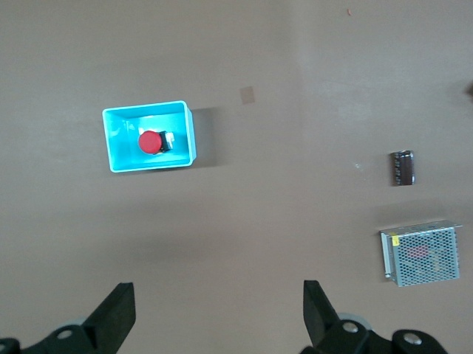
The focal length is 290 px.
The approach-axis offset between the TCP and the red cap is 32cm.
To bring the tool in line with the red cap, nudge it left.
